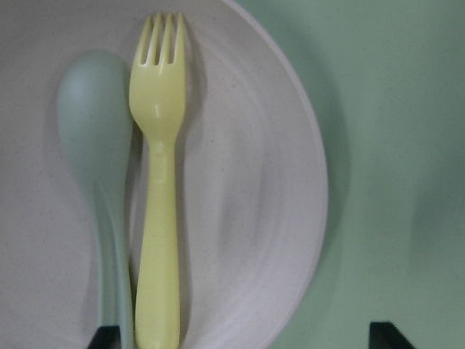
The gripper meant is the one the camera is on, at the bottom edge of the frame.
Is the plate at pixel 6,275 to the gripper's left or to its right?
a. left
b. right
a. left
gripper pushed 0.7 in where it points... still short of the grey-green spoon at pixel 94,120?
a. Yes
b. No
a. Yes
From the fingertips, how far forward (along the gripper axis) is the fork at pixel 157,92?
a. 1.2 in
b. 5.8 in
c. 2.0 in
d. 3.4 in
a. 1.2 in
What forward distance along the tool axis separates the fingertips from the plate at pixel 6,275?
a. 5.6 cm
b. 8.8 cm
a. 5.6 cm
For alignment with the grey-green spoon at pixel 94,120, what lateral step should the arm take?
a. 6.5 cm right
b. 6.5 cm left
b. 6.5 cm left
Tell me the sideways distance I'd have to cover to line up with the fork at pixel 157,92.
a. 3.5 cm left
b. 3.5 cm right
a. 3.5 cm left
